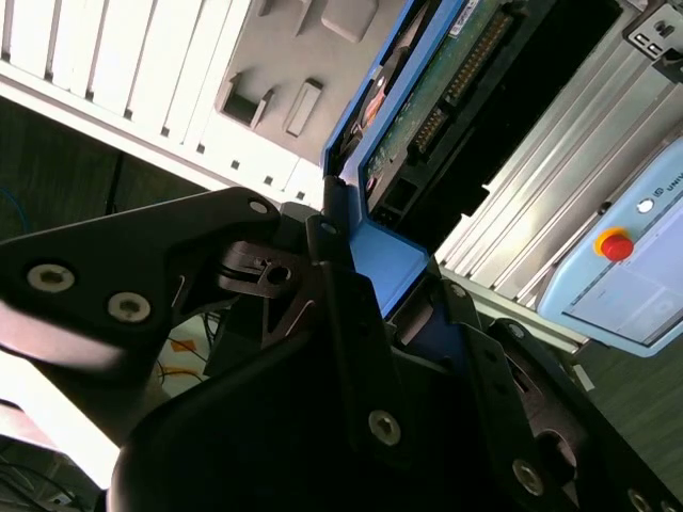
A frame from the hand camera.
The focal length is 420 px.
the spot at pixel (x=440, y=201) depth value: 0.130 meters.
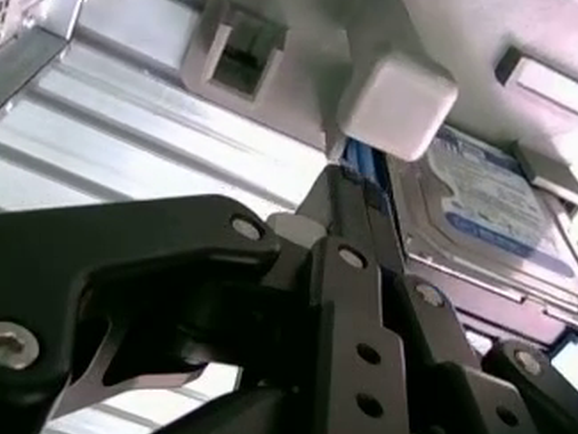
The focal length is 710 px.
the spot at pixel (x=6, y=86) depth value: 0.282 meters.
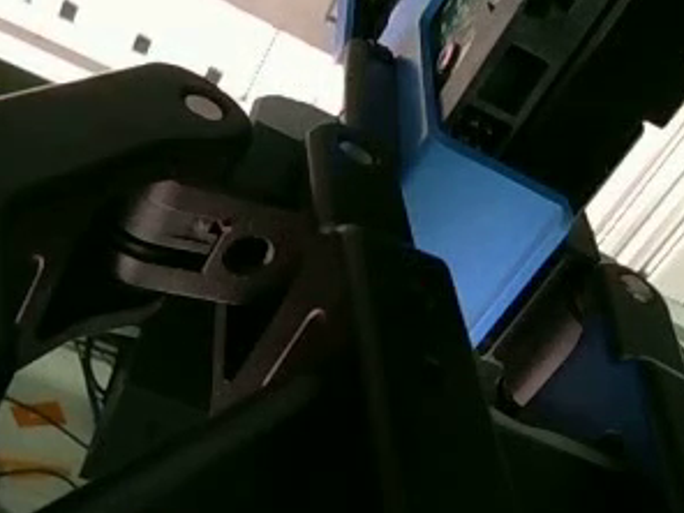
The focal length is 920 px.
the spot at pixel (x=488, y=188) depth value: 0.131 meters.
